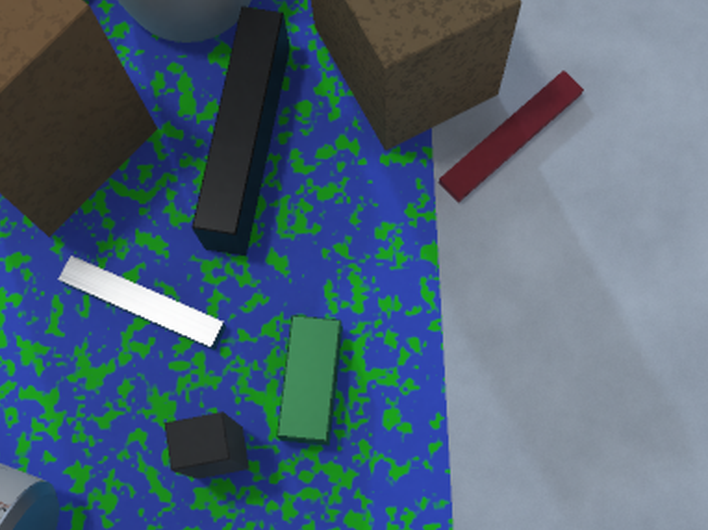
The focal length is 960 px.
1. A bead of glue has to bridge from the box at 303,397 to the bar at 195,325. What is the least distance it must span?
3 centimetres
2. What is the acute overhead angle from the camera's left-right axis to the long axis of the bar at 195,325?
24 deg
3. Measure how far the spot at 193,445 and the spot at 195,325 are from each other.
8 centimetres
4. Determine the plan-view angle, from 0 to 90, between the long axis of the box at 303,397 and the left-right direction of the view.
84 deg
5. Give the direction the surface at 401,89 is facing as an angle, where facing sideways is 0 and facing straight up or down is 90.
0 deg
